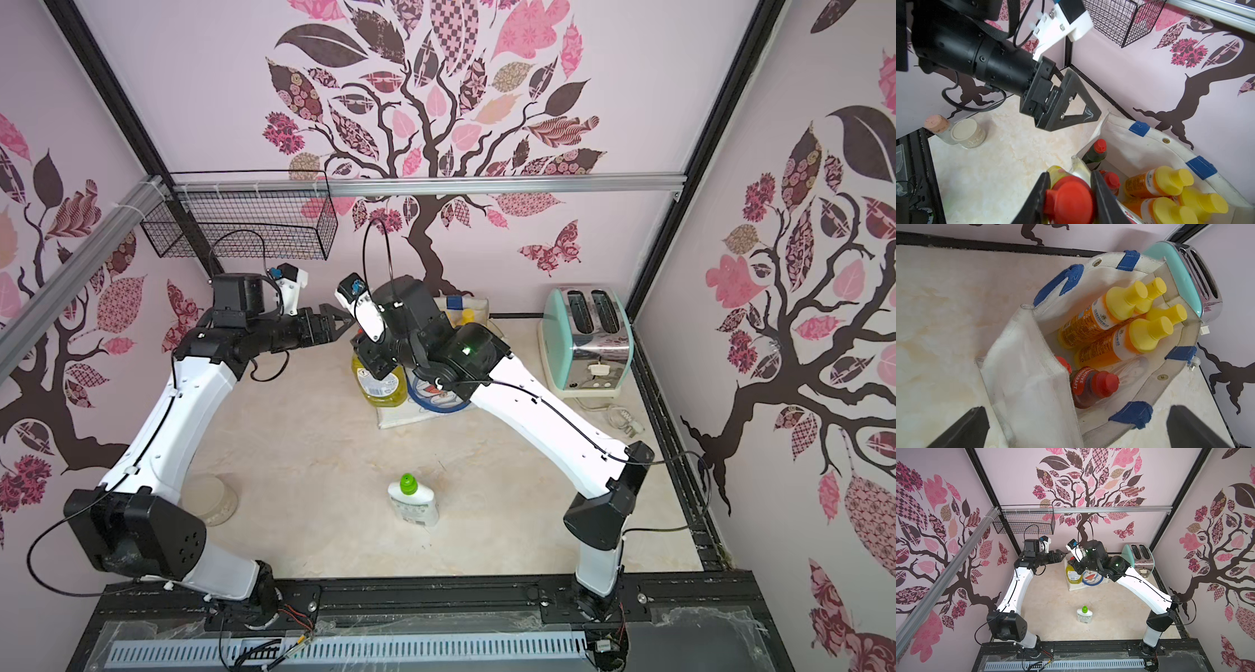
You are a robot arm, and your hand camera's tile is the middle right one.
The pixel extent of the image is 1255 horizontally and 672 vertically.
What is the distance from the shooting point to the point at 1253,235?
0.614 m

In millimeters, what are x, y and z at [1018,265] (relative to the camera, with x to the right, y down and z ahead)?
(-141, -164, 475)

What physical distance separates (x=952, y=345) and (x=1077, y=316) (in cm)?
23.2

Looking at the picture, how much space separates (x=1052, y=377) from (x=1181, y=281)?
18.34 inches

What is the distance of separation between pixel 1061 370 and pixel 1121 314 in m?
0.168

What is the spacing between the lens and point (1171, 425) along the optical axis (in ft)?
0.312

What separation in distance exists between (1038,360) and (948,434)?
0.129m

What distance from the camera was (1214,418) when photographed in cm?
70.0

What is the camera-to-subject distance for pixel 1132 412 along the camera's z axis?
0.240 meters

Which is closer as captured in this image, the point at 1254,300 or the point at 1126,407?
the point at 1126,407

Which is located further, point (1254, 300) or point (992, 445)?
point (1254, 300)

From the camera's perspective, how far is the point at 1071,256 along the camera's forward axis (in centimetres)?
61.1

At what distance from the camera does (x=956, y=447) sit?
84 mm

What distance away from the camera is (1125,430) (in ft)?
0.704

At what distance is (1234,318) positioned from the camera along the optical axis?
0.705 meters

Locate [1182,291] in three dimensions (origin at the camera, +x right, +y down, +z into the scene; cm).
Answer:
(28.1, -11.1, 51.8)

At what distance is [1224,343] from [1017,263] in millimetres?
768

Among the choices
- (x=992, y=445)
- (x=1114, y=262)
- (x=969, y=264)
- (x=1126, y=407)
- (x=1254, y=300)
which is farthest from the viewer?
(x=1254, y=300)

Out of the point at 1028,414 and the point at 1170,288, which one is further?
the point at 1170,288

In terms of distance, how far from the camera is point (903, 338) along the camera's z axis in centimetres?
32.6

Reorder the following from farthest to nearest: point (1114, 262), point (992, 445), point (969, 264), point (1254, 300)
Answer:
point (1254, 300)
point (969, 264)
point (992, 445)
point (1114, 262)

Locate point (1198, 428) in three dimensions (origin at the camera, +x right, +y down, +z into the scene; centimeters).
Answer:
(4.6, 3.2, 8.1)

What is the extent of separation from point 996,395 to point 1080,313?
0.653 feet
